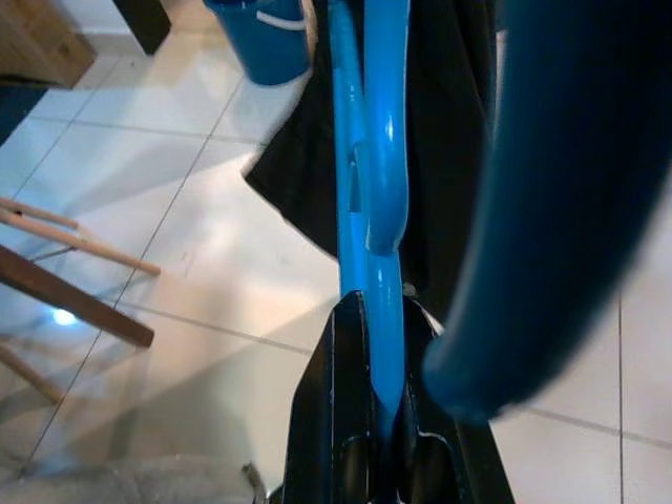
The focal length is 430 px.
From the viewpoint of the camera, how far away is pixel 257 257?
2.981ft

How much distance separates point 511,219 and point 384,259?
2.3cm

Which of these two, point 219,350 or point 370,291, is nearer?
point 370,291

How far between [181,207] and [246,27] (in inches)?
18.18

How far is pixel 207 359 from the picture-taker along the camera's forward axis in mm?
888

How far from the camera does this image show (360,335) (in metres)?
0.08

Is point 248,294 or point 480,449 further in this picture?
point 248,294

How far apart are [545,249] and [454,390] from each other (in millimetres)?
26

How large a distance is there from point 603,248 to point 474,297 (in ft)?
0.06

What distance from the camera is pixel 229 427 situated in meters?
0.81

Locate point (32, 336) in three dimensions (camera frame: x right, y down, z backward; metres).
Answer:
(-0.737, 0.229, -1.024)

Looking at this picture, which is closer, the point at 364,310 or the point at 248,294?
the point at 364,310

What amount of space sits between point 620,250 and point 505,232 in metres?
0.02

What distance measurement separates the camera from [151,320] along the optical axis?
97.0 centimetres

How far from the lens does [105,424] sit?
0.86m

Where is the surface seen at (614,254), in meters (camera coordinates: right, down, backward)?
(0.041, 0.002, -0.062)

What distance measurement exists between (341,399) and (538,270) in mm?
36

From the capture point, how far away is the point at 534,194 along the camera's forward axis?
6.1 centimetres

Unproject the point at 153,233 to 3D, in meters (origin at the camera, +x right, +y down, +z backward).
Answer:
(-0.442, -0.022, -1.028)

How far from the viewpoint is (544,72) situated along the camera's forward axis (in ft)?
0.19

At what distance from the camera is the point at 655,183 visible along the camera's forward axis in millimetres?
58
